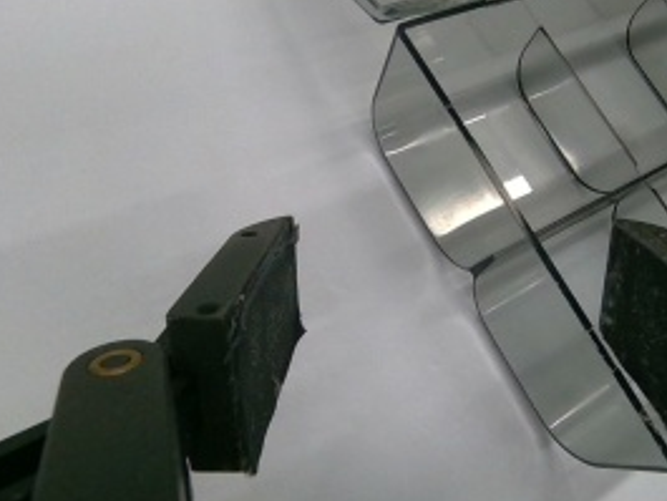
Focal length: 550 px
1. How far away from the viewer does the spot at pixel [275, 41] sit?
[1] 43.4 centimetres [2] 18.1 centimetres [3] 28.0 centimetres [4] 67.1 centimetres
[2] 18.1 centimetres
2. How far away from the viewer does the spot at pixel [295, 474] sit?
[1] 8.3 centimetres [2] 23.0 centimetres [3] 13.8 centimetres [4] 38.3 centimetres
[3] 13.8 centimetres
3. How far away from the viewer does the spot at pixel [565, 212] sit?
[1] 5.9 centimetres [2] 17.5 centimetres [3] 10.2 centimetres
[2] 17.5 centimetres
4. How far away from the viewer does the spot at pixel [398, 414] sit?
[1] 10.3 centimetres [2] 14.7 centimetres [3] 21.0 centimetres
[2] 14.7 centimetres
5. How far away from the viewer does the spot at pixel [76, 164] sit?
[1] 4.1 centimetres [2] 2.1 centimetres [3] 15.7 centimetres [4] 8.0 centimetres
[3] 15.7 centimetres
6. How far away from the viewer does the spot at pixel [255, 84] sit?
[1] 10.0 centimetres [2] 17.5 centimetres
[2] 17.5 centimetres
